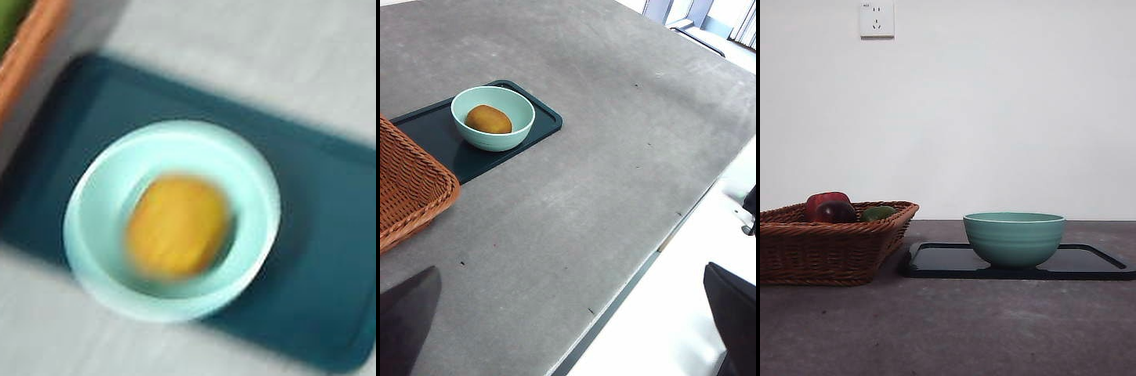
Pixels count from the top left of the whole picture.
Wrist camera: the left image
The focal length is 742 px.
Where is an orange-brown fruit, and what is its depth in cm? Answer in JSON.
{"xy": [177, 226], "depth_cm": 44.0}
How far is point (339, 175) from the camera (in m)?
0.50
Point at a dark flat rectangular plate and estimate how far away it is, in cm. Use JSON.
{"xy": [348, 238], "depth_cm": 48.3}
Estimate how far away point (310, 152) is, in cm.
50.5
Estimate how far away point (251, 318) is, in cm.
46.8
